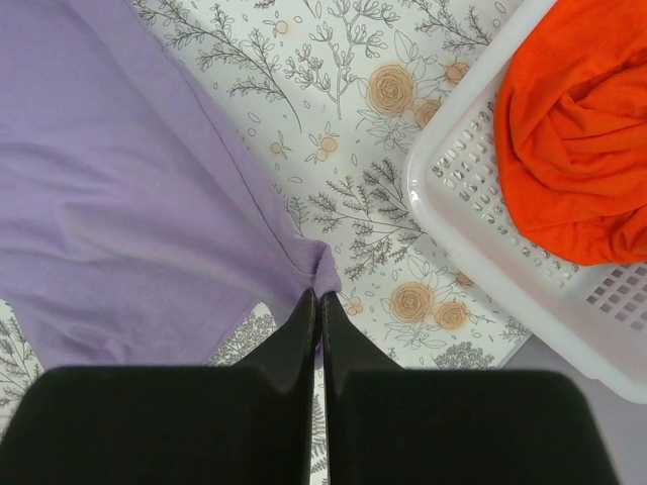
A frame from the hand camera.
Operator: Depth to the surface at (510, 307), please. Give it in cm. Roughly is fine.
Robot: 25 centimeters
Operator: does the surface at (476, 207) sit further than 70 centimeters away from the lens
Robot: no
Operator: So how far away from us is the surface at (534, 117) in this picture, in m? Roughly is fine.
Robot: 0.29 meters
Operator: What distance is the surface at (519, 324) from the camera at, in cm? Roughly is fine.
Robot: 37 centimeters
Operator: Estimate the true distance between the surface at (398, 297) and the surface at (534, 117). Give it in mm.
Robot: 179 millimeters
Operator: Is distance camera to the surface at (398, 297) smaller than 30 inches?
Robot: yes
